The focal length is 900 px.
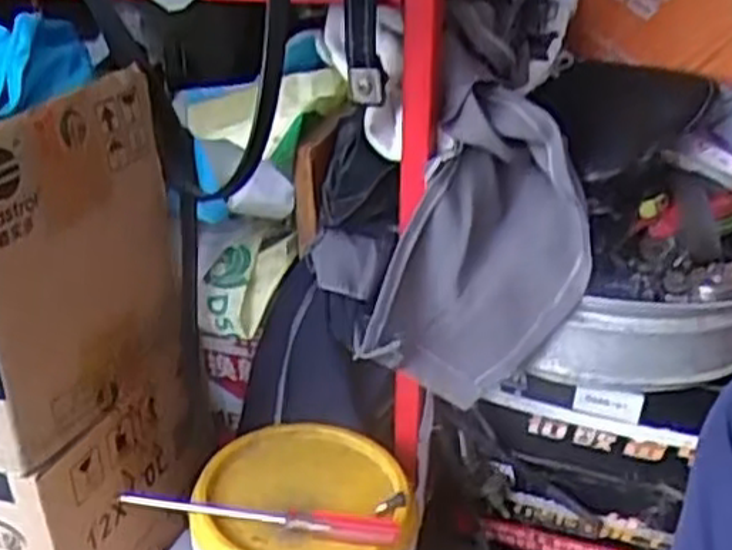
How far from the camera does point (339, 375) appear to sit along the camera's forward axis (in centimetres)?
78.0

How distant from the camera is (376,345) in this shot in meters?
0.69

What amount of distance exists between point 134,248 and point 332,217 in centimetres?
15.9

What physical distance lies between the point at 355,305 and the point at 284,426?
0.422ft

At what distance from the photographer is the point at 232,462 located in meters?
0.75

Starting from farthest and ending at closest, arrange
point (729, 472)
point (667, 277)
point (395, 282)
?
1. point (667, 277)
2. point (395, 282)
3. point (729, 472)

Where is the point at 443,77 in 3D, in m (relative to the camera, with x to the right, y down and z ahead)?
(0.050, -0.132, 0.643)

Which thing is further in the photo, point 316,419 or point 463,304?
point 316,419

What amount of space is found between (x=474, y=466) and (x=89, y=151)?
1.419 ft

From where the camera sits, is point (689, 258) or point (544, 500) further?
point (544, 500)

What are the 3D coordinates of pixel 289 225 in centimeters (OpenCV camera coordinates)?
(-6.9, -4.4, 81.9)

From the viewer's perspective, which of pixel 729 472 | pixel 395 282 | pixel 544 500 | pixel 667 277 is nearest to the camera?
pixel 729 472

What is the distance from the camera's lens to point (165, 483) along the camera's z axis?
2.646 feet

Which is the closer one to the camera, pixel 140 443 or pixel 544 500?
pixel 140 443

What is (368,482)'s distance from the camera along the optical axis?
0.74 metres

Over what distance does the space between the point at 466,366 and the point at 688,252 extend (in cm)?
19.8

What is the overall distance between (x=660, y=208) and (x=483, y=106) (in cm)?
19.1

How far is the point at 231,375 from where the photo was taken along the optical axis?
0.88m

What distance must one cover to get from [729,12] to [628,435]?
340 millimetres

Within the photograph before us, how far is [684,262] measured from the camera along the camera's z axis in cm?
76.3

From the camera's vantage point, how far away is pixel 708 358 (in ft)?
2.39

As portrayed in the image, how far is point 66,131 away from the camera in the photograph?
0.62 m

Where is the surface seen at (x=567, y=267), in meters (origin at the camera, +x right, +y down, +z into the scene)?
(0.143, -0.004, 0.689)
